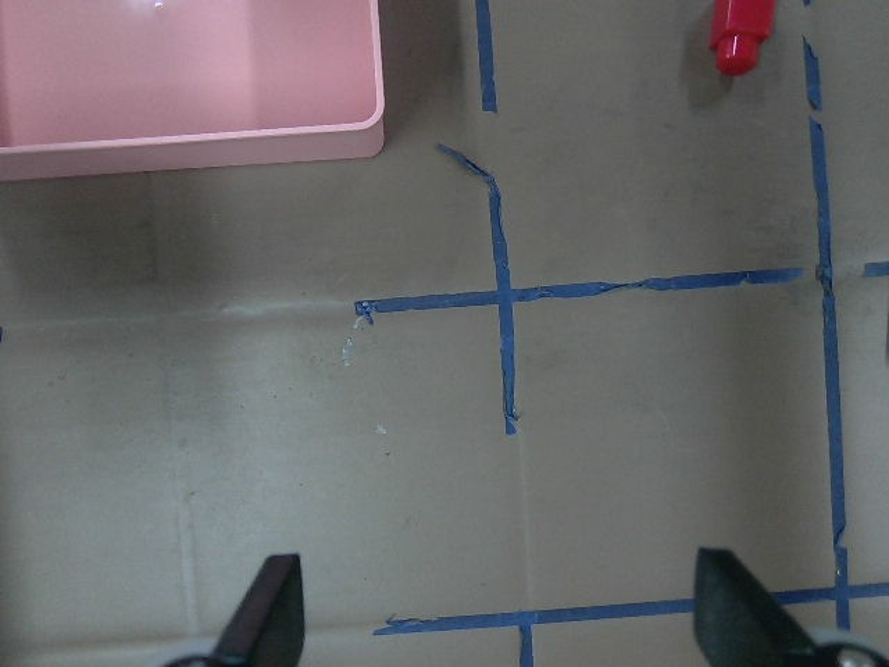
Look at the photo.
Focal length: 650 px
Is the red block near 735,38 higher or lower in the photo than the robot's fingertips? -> Higher
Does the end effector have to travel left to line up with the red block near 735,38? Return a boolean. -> False
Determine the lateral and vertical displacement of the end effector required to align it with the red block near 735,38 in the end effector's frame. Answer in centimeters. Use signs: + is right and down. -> [18.4, -22.8]
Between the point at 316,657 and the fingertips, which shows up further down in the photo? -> The point at 316,657
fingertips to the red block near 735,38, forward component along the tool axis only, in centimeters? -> 30.9
